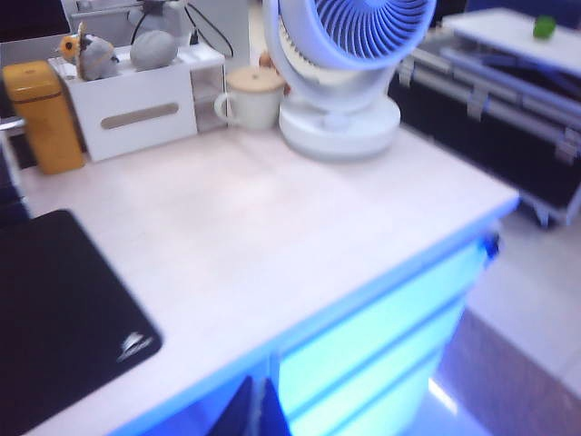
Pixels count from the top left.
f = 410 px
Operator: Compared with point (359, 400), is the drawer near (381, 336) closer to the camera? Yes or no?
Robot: Yes.
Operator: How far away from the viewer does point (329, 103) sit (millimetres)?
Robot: That's 656 mm.
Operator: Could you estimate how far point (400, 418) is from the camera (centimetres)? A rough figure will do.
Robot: I'd say 97 cm.
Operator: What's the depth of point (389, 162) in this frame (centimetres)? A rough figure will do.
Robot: That's 66 cm.
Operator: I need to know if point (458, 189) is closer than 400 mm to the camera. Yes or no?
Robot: No.
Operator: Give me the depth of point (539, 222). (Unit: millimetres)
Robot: Close to 1806 mm.
